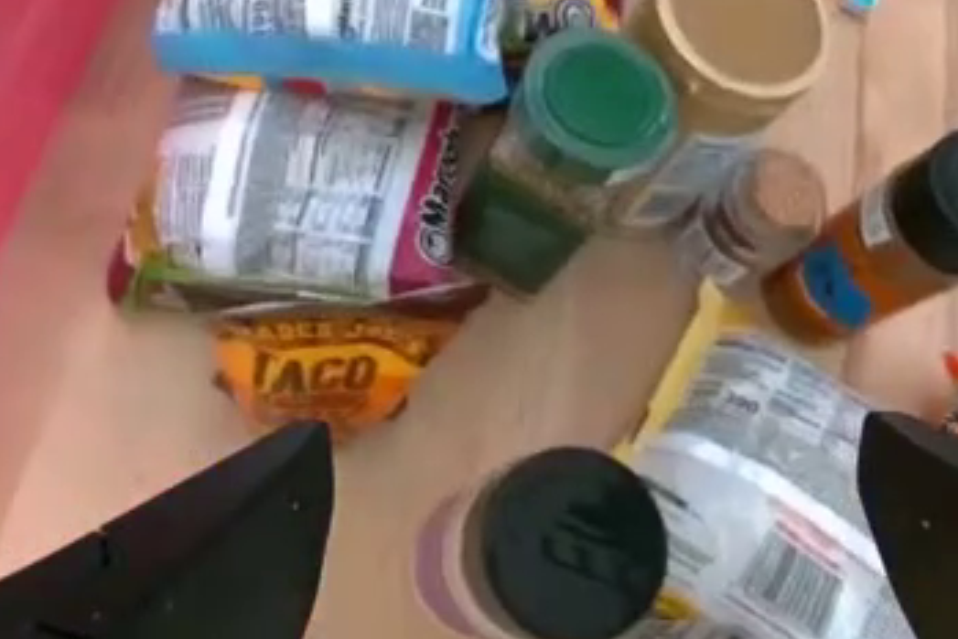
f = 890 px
Query: After a horizontal flip of the picture, which one should I tell a viewer is the rightmost, the green-lidded jar at (586, 138) or the orange spice bottle at (951, 220)?
Result: the green-lidded jar
Query: Suppose a robot labels objects in order along a horizontal pass, and the orange spice bottle at (951, 220) gets a later label than the green-lidded jar at (586, 138). Did it start at the right or left?
Result: left
